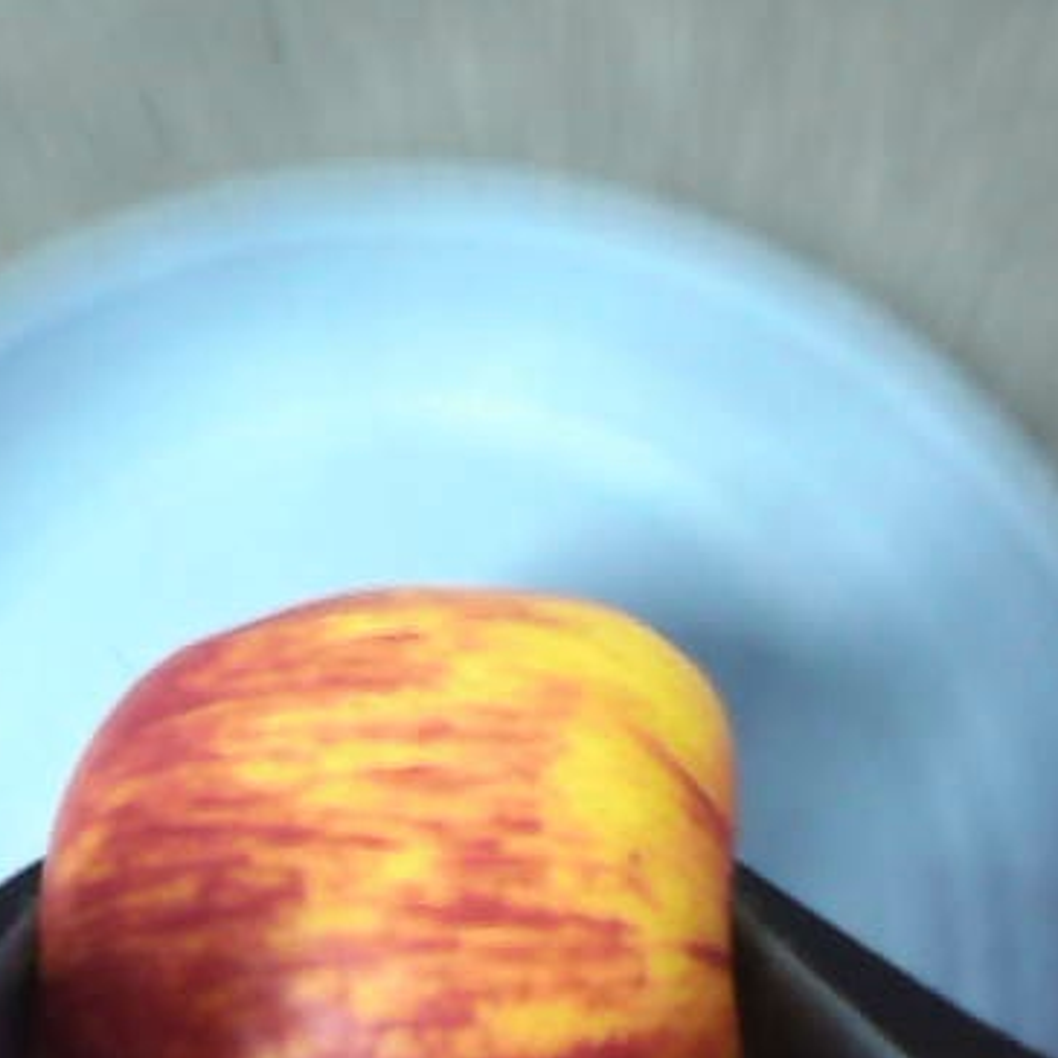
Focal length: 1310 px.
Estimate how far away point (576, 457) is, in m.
0.193
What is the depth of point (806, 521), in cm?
17.9
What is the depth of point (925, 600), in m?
0.177
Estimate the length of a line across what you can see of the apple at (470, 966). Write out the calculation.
True size ≈ 5.5 cm
Opposite edges: (39, 966), (728, 966)
Size in pixels = 728 − 39 = 689 px
